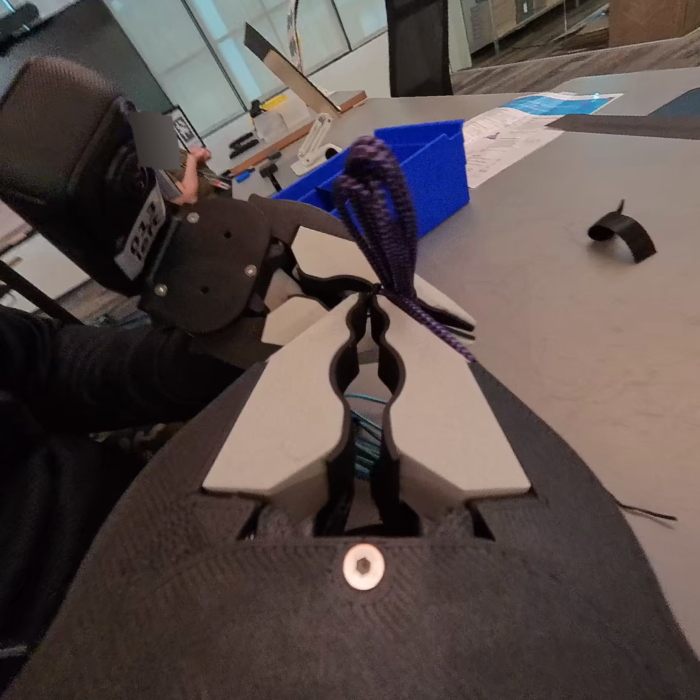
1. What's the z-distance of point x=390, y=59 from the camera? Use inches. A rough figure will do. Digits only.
59
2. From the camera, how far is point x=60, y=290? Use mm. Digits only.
4240
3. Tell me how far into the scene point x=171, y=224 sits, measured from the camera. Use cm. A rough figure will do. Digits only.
17
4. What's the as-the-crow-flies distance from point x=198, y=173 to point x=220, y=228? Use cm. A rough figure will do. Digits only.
221
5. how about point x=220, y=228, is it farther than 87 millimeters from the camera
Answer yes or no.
Yes
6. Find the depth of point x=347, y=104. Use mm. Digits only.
1571
